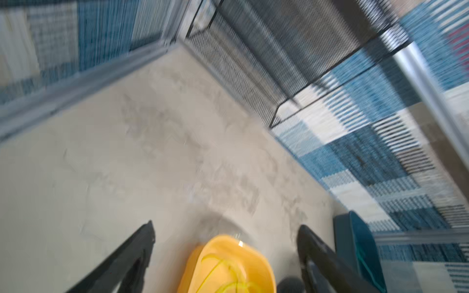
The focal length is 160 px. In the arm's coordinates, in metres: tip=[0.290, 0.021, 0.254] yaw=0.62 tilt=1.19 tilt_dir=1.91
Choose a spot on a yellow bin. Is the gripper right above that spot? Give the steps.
Yellow bin: pixel (225, 266)
Where the gripper would land: (133, 258)
Gap right in the picture ≈ 0.169 m
Gap up in the picture ≈ -0.010 m
Picture right, in the arm's axes = (cos(yaw), sin(yaw)) = (cos(0.62), sin(0.62)) = (0.814, 0.581)
Picture up, in the arm's axes = (-sin(yaw), cos(yaw)) = (-0.581, 0.814)
Move = gap right · picture right + gap up · picture up = 0.169 · (0.814, 0.581) + (-0.010) · (-0.581, 0.814) = (0.143, 0.090) m
New position = tip + move = (0.290, 0.021) + (0.143, 0.090) = (0.433, 0.111) m
Distance to move = √(0.143² + 0.090²) = 0.169 m
Lined up (within 0.02 m)? 0.169 ≥ 0.02, so no
